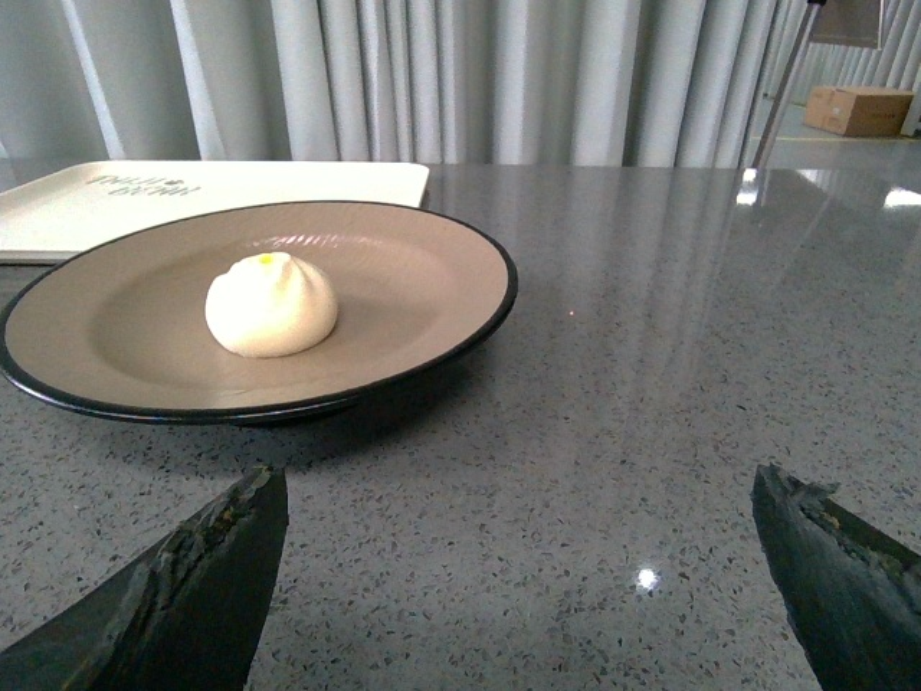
Operator: Tell me whether the jaws would still fall short of the plate at 107,339 once pushed 3 inches along their axis. Answer yes or no.
Robot: yes
Operator: Looking at the image, is the plate at 107,339 situated on the gripper's left or right? Reply in plain English.
Robot: Measured against the claw, the plate at 107,339 lies left.
